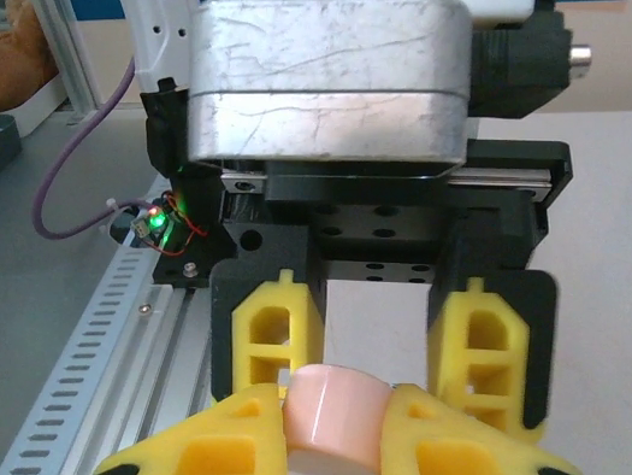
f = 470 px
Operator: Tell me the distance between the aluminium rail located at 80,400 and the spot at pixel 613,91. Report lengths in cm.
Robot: It's about 80.2 cm.
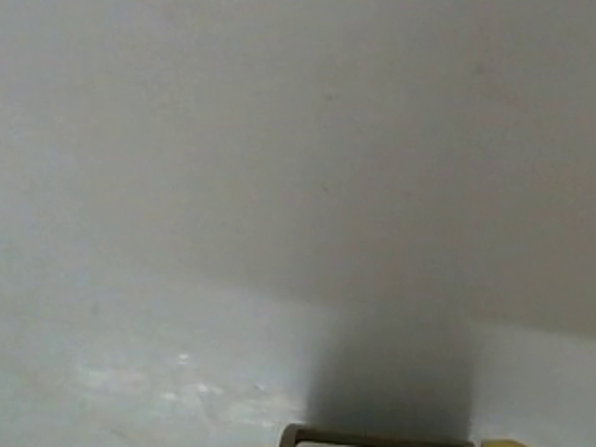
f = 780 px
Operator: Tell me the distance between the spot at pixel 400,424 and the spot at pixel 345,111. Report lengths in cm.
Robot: It's about 4.9 cm.
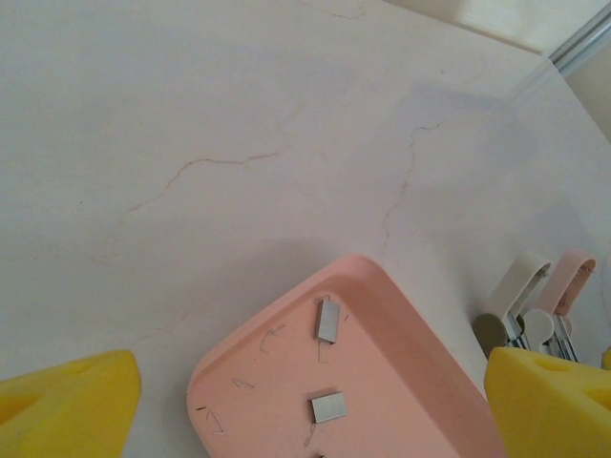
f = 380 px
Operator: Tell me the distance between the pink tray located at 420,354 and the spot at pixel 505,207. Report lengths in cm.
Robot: It's about 24.0 cm.
